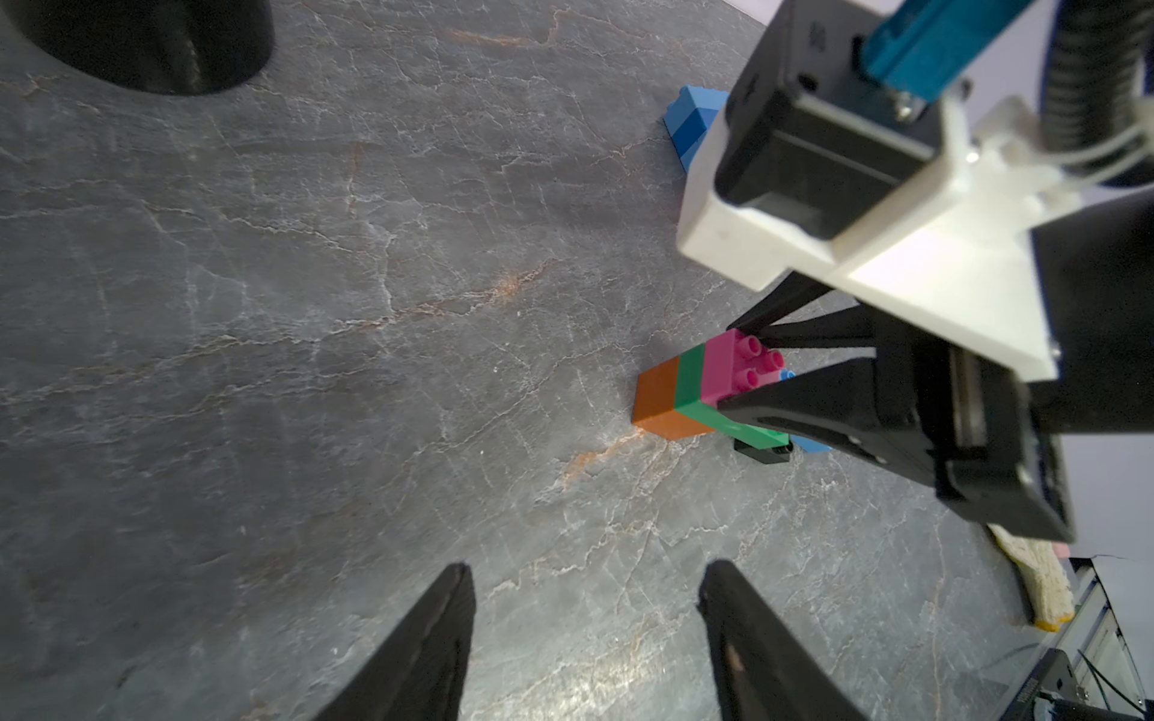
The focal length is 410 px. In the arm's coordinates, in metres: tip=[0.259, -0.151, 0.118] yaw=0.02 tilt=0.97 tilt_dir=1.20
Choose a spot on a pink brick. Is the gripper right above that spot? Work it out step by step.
Pink brick: pixel (743, 366)
Going straight down, the gripper lands at: (466, 562)
Gap right in the image: about 0.098 m
Gap up in the image: about 0.077 m
Image right, in the arm's axes = (cos(yaw), sin(yaw)) = (cos(0.02), sin(0.02)) = (1.000, 0.020)
Image up, in the arm's axes = (-sin(yaw), cos(yaw)) = (-0.020, 1.000)
Move = gap right * image right + gap up * image up = 0.098 * (1.000, 0.020) + 0.077 * (-0.020, 1.000) = (0.096, 0.079) m
New position = tip + move = (0.259, -0.151) + (0.096, 0.079) = (0.355, -0.072) m
Distance to move = sqrt(0.096^2 + 0.079^2) = 0.124 m
Lined up (within 0.02 m)? 0.124 >= 0.02, so no
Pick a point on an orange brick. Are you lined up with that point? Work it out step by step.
Orange brick: pixel (655, 416)
Going straight down, the gripper lands at: (466, 562)
Gap right in the image: about 0.091 m
Gap up in the image: about 0.067 m
Image right, in the arm's axes = (cos(yaw), sin(yaw)) = (cos(0.02), sin(0.02)) = (1.000, 0.020)
Image up, in the arm's axes = (-sin(yaw), cos(yaw)) = (-0.020, 1.000)
Move = gap right * image right + gap up * image up = 0.091 * (1.000, 0.020) + 0.067 * (-0.020, 1.000) = (0.090, 0.069) m
New position = tip + move = (0.259, -0.151) + (0.090, 0.069) = (0.349, -0.082) m
Distance to move = sqrt(0.090^2 + 0.069^2) = 0.113 m
Lined up (within 0.02 m)? 0.113 >= 0.02, so no
